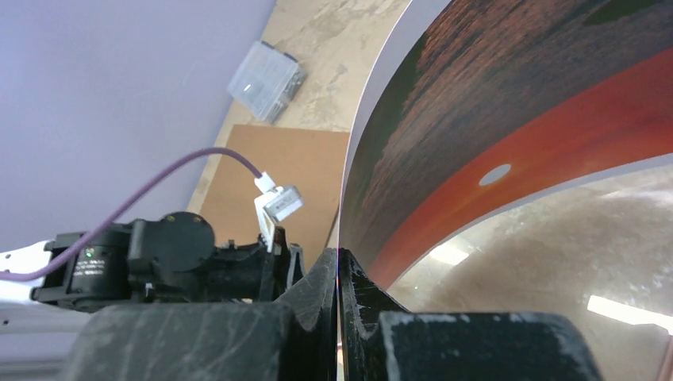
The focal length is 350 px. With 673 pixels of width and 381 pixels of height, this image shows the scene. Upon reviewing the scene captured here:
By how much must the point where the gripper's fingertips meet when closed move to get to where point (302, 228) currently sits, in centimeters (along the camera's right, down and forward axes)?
(-6.4, 2.8, 41.9)

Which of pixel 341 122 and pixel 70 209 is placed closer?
pixel 341 122

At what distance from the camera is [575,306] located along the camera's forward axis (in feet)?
1.035

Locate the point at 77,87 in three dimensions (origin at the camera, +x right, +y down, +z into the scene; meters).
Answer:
(-0.513, -0.208, 0.657)

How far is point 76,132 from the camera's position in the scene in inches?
26.51

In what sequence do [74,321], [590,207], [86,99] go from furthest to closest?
[86,99], [74,321], [590,207]

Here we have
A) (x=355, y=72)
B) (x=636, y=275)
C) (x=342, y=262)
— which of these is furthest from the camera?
(x=355, y=72)

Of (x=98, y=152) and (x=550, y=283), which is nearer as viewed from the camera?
(x=550, y=283)

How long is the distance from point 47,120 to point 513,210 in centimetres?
80.2

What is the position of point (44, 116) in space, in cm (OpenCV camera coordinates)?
(-55.6, -14.7, 63.5)

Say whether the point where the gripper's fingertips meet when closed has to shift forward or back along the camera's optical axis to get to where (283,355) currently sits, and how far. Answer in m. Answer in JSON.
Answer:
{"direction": "back", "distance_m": 0.114}

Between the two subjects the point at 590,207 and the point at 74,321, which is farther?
the point at 74,321

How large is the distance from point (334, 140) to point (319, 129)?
2.08 inches

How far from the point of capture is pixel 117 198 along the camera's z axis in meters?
0.750

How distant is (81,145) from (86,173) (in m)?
0.057

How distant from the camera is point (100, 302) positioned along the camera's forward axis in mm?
312

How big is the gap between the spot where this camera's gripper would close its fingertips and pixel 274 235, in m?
0.254

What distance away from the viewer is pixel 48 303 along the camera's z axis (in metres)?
0.311

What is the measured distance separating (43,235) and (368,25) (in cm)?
75.0

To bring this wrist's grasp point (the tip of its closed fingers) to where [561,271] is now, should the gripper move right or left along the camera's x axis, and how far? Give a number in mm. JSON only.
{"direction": "right", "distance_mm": 214}

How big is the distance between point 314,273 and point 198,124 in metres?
0.827

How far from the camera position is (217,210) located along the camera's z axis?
750 millimetres

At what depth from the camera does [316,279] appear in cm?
10.2

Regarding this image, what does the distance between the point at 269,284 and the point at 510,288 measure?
0.822ft

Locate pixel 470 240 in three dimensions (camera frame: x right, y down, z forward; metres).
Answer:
(0.146, 0.051, 0.395)

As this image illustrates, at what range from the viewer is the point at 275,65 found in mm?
706

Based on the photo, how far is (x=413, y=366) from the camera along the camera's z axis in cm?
3.0
